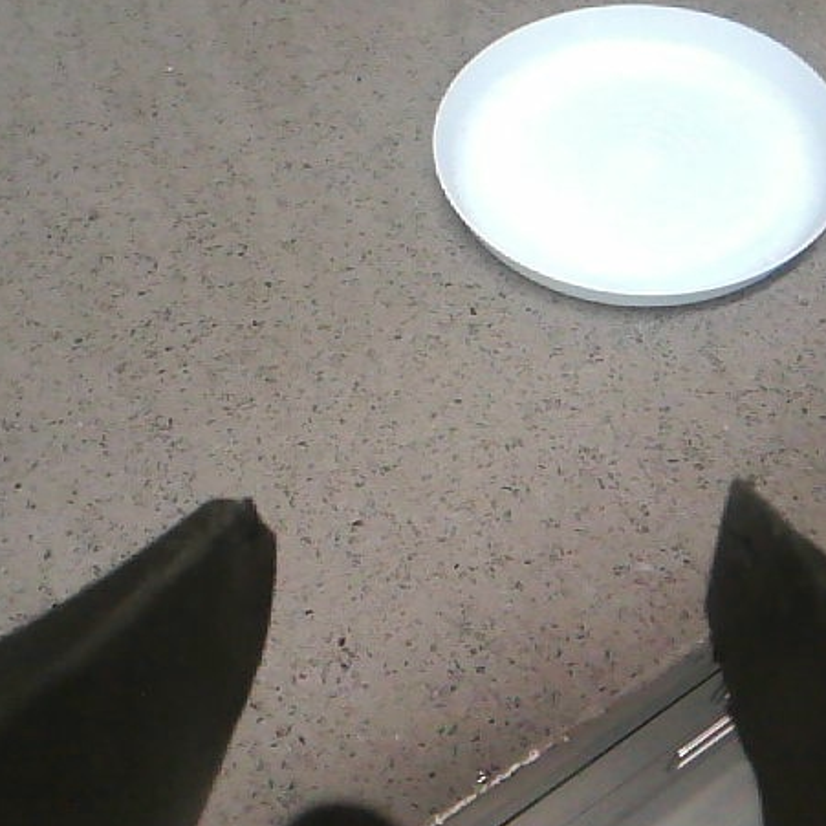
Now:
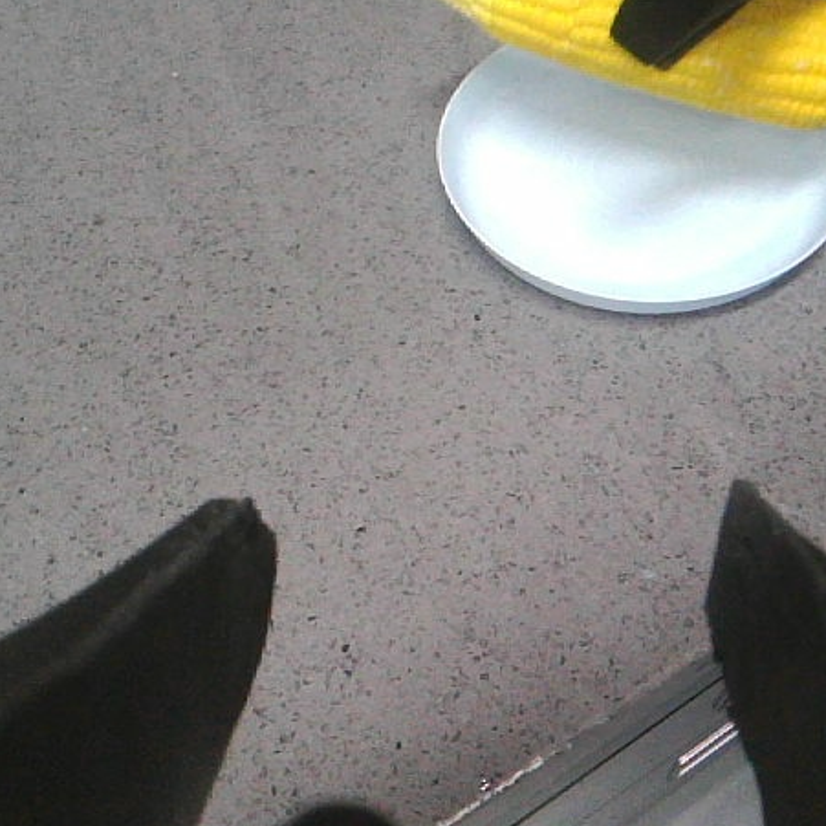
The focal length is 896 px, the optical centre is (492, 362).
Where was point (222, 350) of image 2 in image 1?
[218, 345]
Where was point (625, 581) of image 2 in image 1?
[621, 574]
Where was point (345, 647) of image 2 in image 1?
[341, 641]
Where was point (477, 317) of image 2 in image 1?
[473, 311]
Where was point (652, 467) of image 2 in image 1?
[649, 460]
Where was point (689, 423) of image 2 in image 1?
[685, 416]
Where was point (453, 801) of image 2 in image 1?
[450, 793]
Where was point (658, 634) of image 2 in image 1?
[654, 627]
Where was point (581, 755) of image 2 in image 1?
[579, 747]
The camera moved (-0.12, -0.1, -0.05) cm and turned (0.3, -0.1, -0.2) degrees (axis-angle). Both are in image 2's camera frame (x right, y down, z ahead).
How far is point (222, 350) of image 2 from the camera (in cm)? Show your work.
Match in image 1: (218, 345)
Lens distortion: small
Without the rotation = (218, 345) rotated by (-0.3, 0.1, 0.2) degrees = (220, 349)
Shift in x = 220 - 222 = -2 px, too small to triangulate
Estimated depth ~ 36.6 cm
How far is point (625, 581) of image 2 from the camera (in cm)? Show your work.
Match in image 1: (621, 574)
Lens distortion: small
Without the rotation = (621, 574) rotated by (-0.3, 0.1, 0.2) degrees = (622, 579)
Shift in x = 622 - 625 = -3 px, too small to triangulate
Estimated depth ~ 30.7 cm
